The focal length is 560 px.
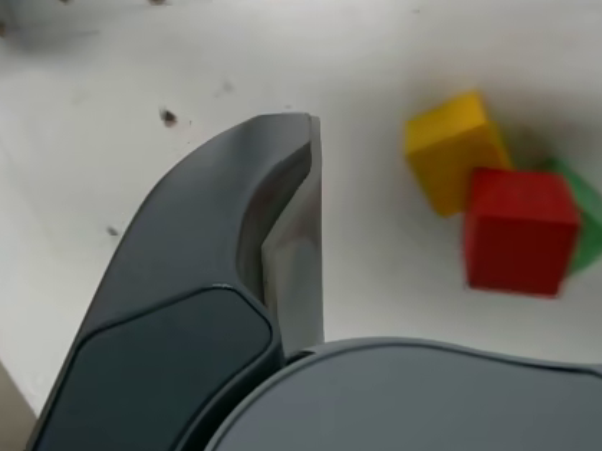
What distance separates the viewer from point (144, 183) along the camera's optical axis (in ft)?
1.107

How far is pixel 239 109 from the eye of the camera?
297 millimetres

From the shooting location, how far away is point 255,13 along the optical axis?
26.6cm

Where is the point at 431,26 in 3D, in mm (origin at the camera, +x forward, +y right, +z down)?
(254, 60, -92)

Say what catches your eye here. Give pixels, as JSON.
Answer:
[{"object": "red cube", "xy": [519, 229]}]

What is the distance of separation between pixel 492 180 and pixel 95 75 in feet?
0.702

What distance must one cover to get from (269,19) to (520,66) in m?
0.121

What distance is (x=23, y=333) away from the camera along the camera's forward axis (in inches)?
17.63

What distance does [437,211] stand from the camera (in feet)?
0.926

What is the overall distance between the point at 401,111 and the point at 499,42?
0.184ft

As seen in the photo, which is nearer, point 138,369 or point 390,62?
point 138,369

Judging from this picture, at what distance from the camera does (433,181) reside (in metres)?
0.271

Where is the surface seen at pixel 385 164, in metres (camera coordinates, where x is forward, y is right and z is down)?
(0.300, 0.045, -0.033)

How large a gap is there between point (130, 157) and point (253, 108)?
0.086 m

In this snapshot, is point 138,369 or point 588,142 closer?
point 138,369

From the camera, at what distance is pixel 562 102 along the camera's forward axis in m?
0.264

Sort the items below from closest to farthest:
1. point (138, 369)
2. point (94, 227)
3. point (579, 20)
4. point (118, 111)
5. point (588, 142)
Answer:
point (138, 369), point (579, 20), point (588, 142), point (118, 111), point (94, 227)

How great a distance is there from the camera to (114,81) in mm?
302
